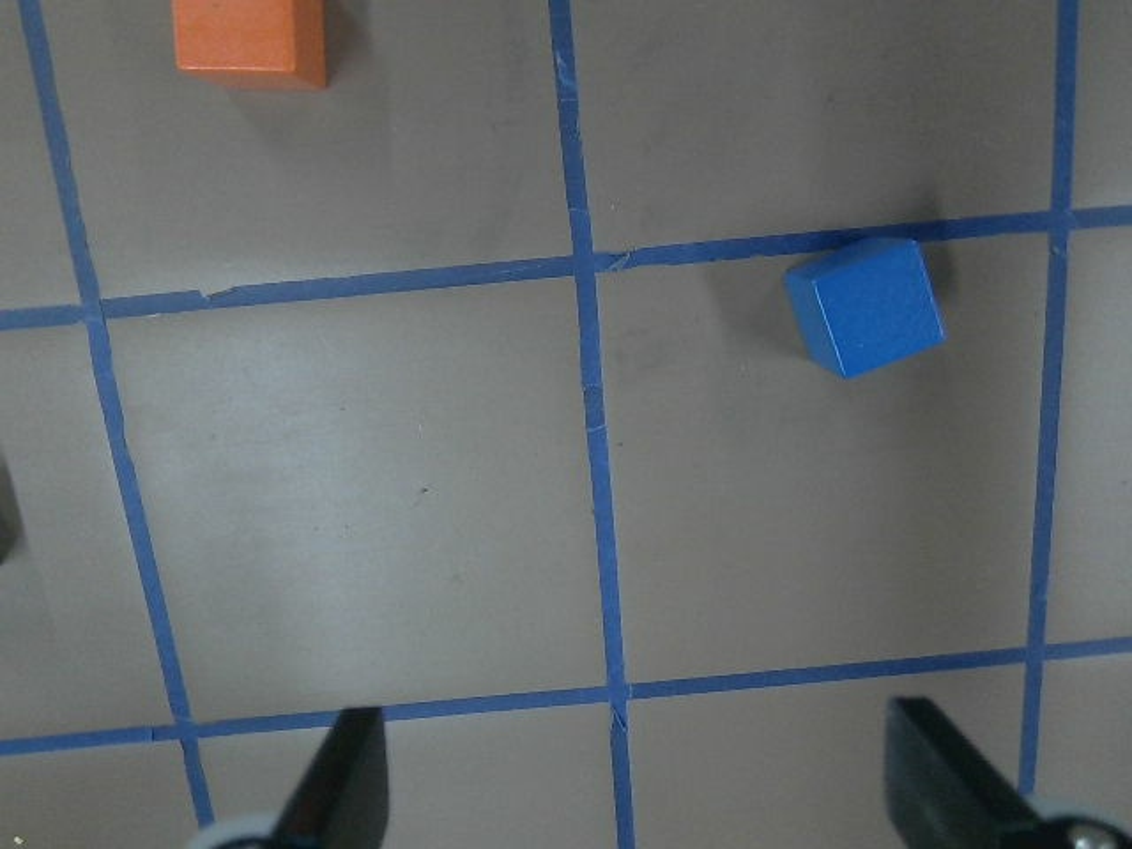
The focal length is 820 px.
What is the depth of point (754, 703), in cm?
47.2
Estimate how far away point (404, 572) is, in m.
0.45
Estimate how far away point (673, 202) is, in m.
0.41
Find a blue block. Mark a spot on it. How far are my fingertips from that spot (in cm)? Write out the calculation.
Where the fingertips would meet: pixel (630, 720), depth ~ 16.0 cm
Blue block: pixel (867, 313), depth ~ 36.6 cm
Forward = object depth - fingertip depth = 36.6 - 16.0 = 20.6 cm
Right of the fingertips ~ 12.1 cm
Down from the fingertips ~ -10.7 cm
Distance = sqrt(forward**2 + right**2 + down**2) = sqrt(20.6**2 + 12.1**2 + (-10.7)**2) = 26.2 cm
